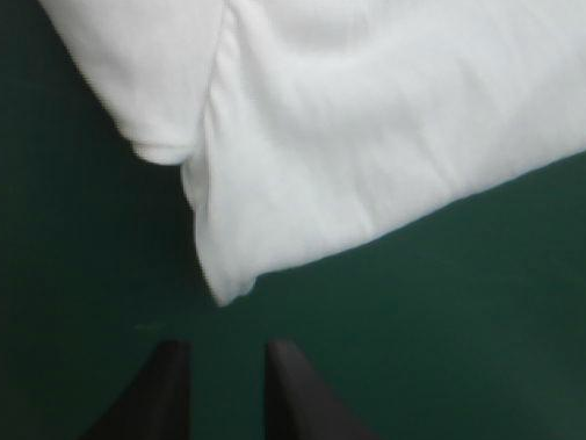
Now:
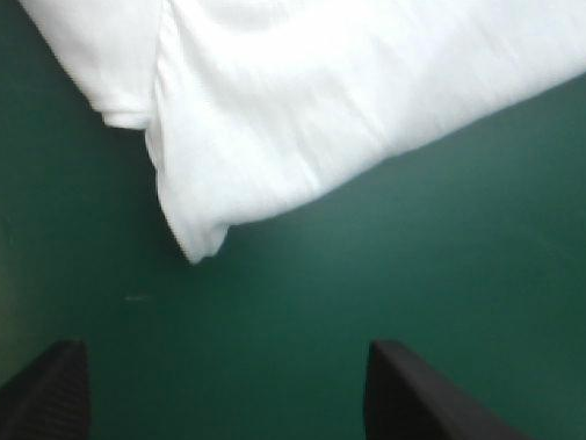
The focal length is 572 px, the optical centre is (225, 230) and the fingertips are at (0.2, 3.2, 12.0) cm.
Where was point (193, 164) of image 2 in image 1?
[241, 212]
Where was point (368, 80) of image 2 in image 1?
[448, 119]
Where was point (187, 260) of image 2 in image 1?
[215, 303]
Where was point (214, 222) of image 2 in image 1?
[255, 272]
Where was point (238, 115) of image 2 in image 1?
[295, 153]
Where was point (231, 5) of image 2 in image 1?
[306, 19]
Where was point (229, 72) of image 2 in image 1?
[292, 104]
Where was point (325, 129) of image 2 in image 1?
[389, 170]
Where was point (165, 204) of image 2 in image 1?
[204, 256]
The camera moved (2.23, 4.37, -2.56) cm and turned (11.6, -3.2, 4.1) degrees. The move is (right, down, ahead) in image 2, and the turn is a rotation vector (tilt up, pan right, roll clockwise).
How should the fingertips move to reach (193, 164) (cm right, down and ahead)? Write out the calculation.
In image 1: (241, 212)
Lens distortion: small
Without the rotation = (241, 212) rotated by (-11.6, 3.2, -4.1) degrees = (276, 327)
Shift in y = 327 − 164 = 163 px
Pixels from centre = 327 − 230 = 97 px
Depth = (focal length × move down − pixels from centre × move ahead) / shift = (572 × 4.37 − 97 × (-2.56)) / 163 = (2499.64 − (-248.32)) / 163 = 2747.96 / 163 = 16.9 cm
Right of the camera = (x − centre x) × depth / focal length = (193 − 225) × 16.9 / 572 = -0.9 cm
Down from the camera = (y − centre y) × depth / focal length = (164 − 230) × 16.9 / 572 = -1.9 cm
From the fingertips = (right, down, depth) − fingertips = (-0.9, -1.9, 16.9) − (0.2, 3.2, 12.0) = (-1.1, -5.1, 4.9) cm
Would the fingertips close on that exact spot? no
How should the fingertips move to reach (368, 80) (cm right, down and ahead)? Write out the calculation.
In image 1: (448, 119)
Lens distortion: small
Without the rotation = (448, 119) rotated by (-11.6, 3.2, -4.1) degrees = (476, 218)
Shift in y = 218 − 80 = 138 px
Pixels from centre = 218 − 230 = -12 px
Depth = (focal length × move down − pixels from centre × move ahead) / shift = (572 × 4.37 − (-12) × (-2.56)) / 138 = (2499.64 − 30.72) / 138 = 2468.92 / 138 = 17.9 cm
Right of the camera = (x − centre x) × depth / focal length = (368 − 225) × 17.9 / 572 = 4.5 cm
Down from the camera = (y − centre y) × depth / focal length = (80 − 230) × 17.9 / 572 = -4.7 cm
From the fingertips = (right, down, depth) − fingertips = (4.5, -4.7, 17.9) − (0.2, 3.2, 12.0) = (4.3, -7.9, 5.9) cm
Would the fingertips close on that exact spot? no
